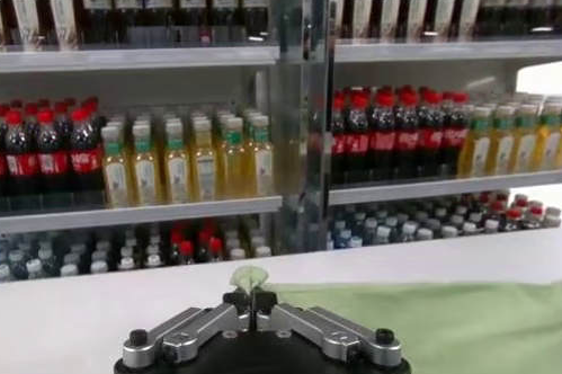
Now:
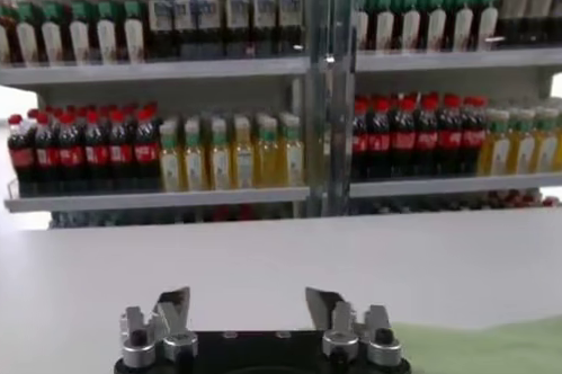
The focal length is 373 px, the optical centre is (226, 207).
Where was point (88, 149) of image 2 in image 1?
[9, 157]
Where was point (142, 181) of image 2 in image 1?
[82, 196]
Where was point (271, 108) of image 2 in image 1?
[234, 105]
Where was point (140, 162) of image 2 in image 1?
[78, 173]
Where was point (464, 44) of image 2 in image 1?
[445, 34]
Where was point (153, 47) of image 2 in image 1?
[89, 30]
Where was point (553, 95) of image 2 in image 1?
[518, 90]
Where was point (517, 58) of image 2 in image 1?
[499, 49]
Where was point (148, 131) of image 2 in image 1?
[86, 134]
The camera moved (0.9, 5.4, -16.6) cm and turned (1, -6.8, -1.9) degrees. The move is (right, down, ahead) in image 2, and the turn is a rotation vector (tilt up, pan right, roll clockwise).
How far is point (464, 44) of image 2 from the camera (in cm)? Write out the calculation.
In image 1: (445, 34)
Lens distortion: small
Corrected for the turn = (445, 34) rotated by (-1, 6.8, 1.9) degrees = (513, 36)
Disparity in x = 513 - 464 = 49 px
Pixels from centre = 513 - 226 = 287 px
Depth = (focal length × move right - pixels from centre × move ahead) / disparity = (373 × 0.9 - 287 × (-16.6)) / 49 = (335.7 - (-4764.2)) / 49 = 5099.9 / 49 = 104.1 cm
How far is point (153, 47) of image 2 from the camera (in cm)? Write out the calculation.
In image 1: (89, 30)
Lens distortion: small
Corrected for the turn = (89, 30) rotated by (-1, 6.8, 1.9) degrees = (144, 40)
Disparity in x = 144 - 153 = -9 px, too small to triangulate
Depth ≈ 102.8 cm
